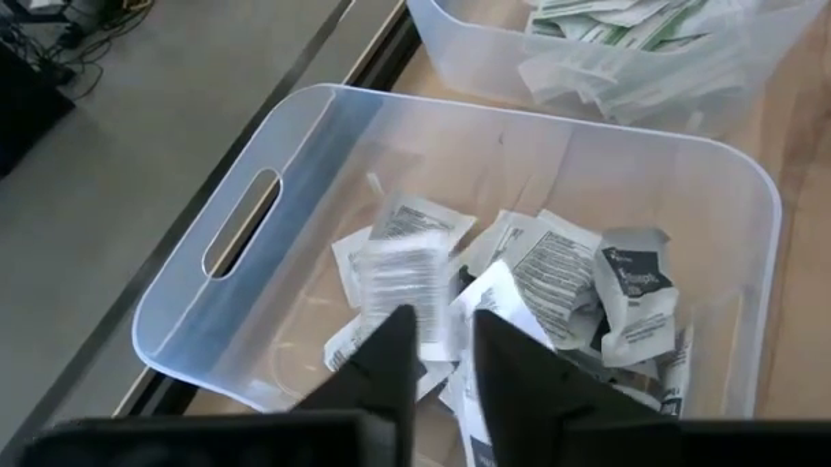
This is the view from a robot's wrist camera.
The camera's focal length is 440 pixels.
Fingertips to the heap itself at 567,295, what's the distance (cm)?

Estimated at 7.9 centimetres.

